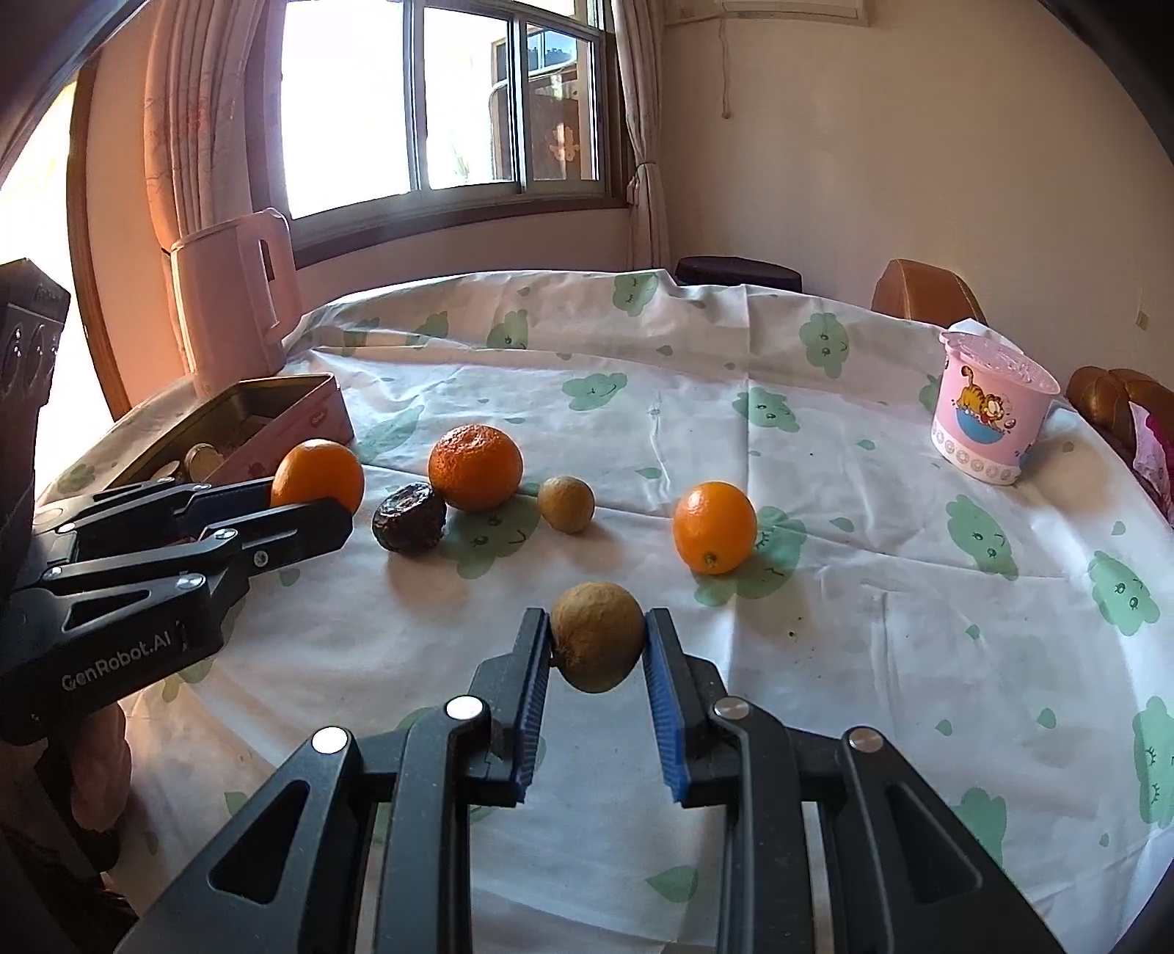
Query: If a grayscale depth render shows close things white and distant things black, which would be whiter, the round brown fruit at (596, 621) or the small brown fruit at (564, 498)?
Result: the round brown fruit
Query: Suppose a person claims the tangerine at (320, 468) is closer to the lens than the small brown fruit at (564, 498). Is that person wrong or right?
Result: right
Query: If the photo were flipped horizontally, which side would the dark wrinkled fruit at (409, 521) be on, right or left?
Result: right
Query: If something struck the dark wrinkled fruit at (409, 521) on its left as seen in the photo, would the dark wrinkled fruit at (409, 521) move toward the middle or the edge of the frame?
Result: the middle
